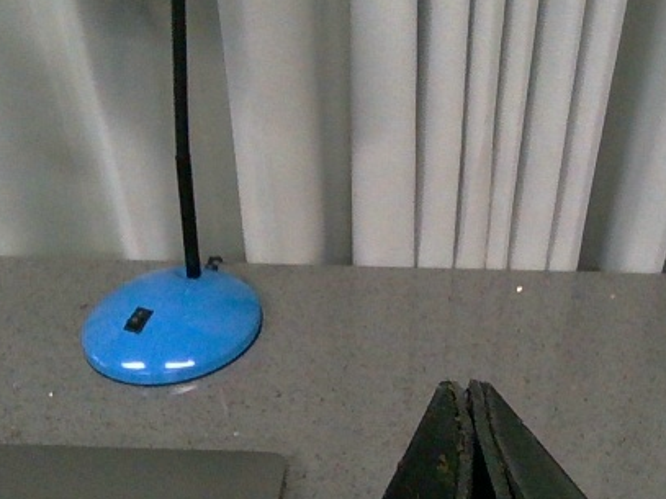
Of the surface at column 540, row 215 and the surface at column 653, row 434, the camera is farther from the surface at column 540, row 215.
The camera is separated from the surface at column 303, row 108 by 54cm.
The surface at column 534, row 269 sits 60cm from the camera.
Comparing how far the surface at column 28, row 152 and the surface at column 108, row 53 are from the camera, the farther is the surface at column 28, row 152.
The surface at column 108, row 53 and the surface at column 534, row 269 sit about 41cm from each other.
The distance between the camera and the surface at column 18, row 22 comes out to 57cm.
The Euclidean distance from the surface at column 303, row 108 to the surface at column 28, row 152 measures 27cm.
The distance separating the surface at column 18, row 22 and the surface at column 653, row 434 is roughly 60cm.
